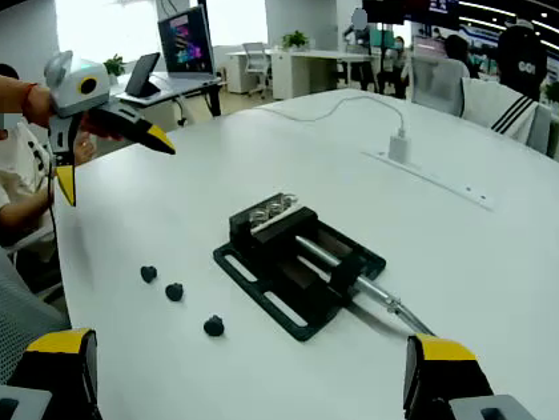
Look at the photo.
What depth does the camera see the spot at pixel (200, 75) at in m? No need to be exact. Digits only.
0.82
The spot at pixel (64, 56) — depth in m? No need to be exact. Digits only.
0.24
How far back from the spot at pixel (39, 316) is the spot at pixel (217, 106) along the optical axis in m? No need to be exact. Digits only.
0.77
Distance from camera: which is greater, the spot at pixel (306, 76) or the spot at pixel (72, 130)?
spot at pixel (306, 76)
